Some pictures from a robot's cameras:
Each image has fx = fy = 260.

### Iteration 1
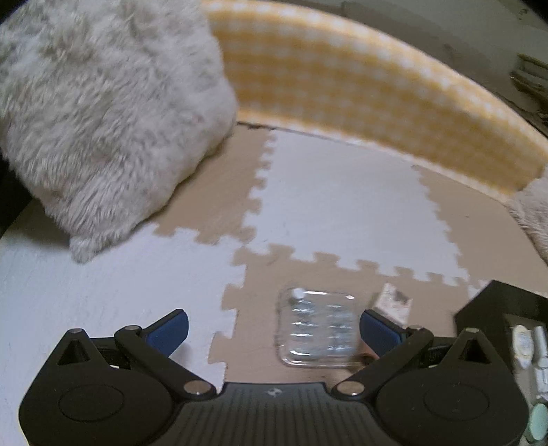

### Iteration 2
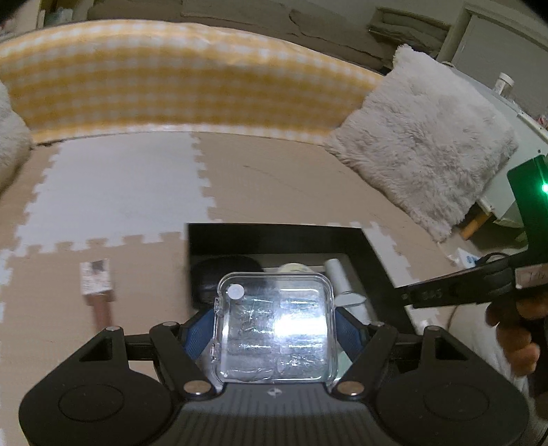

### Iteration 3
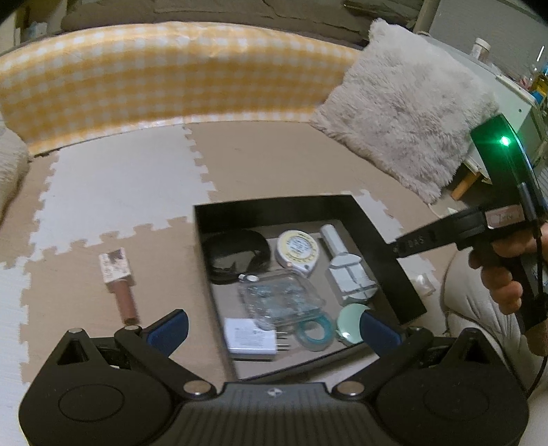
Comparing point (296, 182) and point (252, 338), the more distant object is point (296, 182).
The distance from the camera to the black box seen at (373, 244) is 29 cm.
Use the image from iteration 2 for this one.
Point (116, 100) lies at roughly 38 cm from the camera.
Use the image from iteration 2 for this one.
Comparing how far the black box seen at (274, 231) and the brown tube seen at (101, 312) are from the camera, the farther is the black box.
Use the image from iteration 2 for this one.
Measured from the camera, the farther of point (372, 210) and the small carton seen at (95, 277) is point (372, 210).
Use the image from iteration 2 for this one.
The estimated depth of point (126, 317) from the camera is 21 cm.
